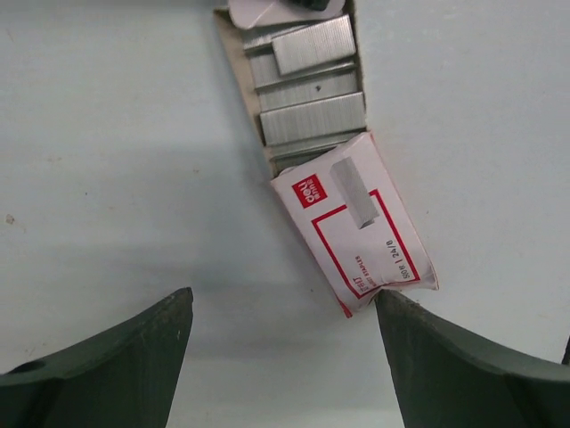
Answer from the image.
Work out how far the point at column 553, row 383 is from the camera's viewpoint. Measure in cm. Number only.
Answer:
5.4
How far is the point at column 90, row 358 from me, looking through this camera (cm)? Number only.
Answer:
7.1
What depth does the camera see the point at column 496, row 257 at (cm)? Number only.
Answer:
14.9
